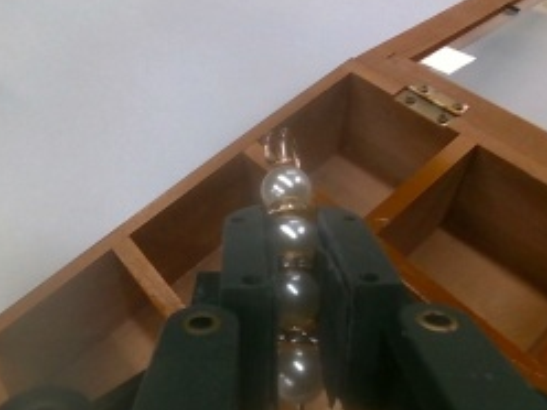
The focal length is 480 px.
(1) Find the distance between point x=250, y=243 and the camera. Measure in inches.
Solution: 3.4 in
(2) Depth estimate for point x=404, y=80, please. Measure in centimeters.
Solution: 21.0 cm
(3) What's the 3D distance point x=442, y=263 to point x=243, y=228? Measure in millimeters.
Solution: 143 mm
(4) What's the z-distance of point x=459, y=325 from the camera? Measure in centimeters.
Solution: 6.8 cm
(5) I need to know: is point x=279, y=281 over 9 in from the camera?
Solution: No
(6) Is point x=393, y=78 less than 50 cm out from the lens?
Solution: Yes
